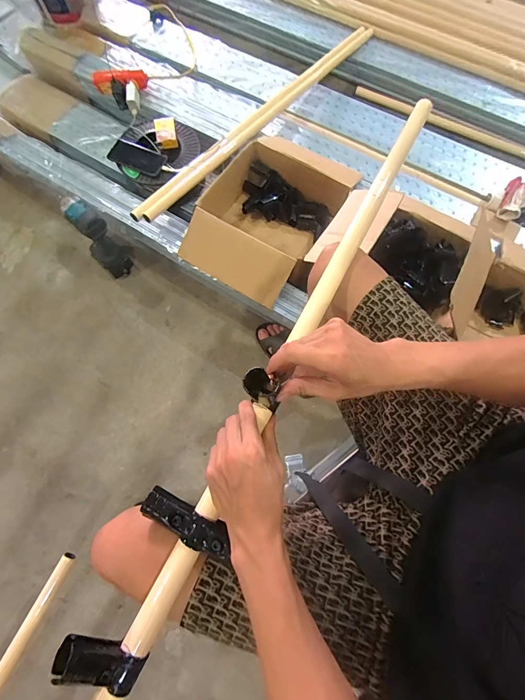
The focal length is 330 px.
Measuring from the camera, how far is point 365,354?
0.337 metres

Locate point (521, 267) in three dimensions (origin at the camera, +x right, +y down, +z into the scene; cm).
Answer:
(62.9, -20.0, 80.8)

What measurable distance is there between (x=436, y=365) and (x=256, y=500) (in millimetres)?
233

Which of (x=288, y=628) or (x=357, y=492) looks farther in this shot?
(x=357, y=492)

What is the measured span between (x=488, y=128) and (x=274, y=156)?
32.37 inches

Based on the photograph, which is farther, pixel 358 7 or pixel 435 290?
pixel 358 7

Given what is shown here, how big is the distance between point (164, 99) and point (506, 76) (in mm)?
1162

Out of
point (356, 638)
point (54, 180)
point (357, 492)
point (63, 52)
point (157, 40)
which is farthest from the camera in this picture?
point (157, 40)

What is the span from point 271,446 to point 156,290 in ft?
2.538

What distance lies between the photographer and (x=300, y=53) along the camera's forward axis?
4.273ft

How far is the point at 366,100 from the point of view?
1.268 meters

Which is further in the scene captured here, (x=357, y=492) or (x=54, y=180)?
(x=54, y=180)

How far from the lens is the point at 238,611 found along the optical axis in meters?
0.346

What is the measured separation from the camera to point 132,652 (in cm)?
32.2

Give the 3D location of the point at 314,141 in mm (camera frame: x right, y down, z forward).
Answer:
(169, -684, 1091)

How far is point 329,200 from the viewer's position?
3.147 feet

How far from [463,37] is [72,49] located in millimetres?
1330

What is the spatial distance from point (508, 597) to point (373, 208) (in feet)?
1.477

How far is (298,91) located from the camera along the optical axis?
1.125 m

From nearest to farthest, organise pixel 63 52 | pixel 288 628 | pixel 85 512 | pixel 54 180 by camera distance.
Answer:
pixel 288 628
pixel 85 512
pixel 54 180
pixel 63 52

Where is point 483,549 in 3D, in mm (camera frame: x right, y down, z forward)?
(194, 175, 291)

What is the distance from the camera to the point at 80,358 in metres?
0.959

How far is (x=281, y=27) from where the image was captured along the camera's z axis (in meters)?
1.255
